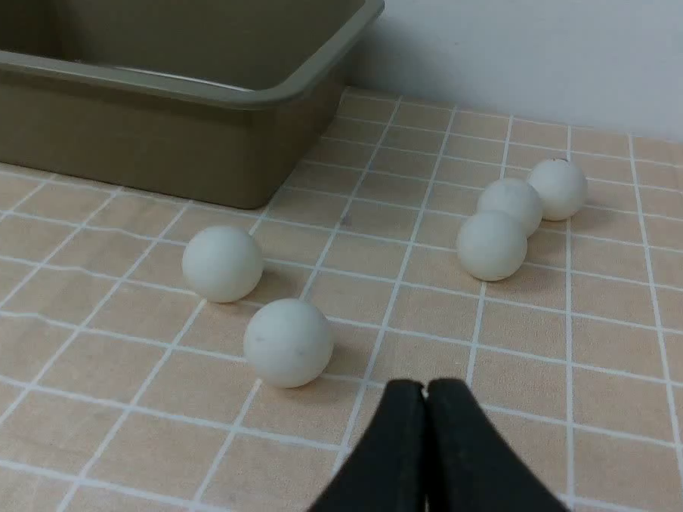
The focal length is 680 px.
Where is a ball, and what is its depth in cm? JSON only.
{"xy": [288, 339], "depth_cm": 30.7}
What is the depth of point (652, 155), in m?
0.541
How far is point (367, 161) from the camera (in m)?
0.500
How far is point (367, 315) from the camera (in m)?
0.365
